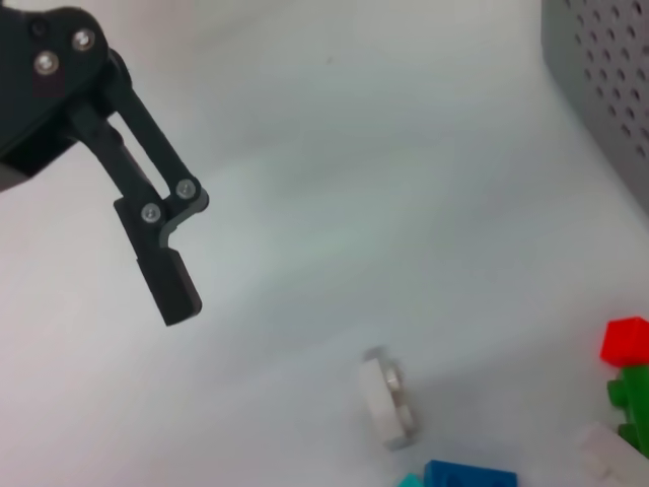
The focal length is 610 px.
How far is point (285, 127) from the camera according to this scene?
0.329 meters

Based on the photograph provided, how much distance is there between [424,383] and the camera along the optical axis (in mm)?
252

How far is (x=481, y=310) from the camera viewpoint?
0.259m

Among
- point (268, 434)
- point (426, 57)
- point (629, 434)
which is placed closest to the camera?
point (629, 434)

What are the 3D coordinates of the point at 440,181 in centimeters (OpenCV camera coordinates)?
(5.2, -3.1, 29.1)

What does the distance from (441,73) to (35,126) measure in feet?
0.730

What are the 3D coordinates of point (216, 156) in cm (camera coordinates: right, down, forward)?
(-6.2, -4.9, 33.2)

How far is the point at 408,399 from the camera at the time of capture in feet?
0.823

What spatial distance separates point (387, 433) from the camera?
23.4 centimetres

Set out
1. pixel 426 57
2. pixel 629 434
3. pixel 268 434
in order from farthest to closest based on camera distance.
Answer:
pixel 426 57 > pixel 268 434 > pixel 629 434

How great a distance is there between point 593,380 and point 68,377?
0.233 m

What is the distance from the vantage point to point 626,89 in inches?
8.69

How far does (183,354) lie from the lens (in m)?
0.285

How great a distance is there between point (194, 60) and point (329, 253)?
16.0 cm

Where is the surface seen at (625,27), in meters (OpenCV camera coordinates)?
(0.097, -0.072, 0.204)

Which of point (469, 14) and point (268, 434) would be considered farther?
point (469, 14)

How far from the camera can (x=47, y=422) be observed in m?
0.288

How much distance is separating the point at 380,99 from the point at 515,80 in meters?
0.067

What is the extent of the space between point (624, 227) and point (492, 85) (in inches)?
3.79

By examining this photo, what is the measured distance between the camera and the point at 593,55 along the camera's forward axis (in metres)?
0.234

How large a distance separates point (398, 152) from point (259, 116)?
83mm

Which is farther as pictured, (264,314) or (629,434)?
(264,314)
